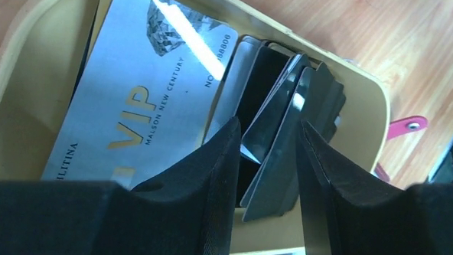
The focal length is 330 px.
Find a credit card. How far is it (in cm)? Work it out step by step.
Pixel: (135, 121)
Endpoints: (82, 76), (205, 126)
Span in pixels = √((205 - 82)² + (126 - 76)²) = 133 px
Physical span ≈ 5.4 cm
Depth = focal length × physical span / span in pixels = 330 × 5.4 / 133 = 13.4 cm
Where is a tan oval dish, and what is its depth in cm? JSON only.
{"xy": [30, 85], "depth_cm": 11.1}
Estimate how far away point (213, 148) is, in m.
0.10
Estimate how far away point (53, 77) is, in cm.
11.4
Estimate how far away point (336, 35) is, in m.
0.22
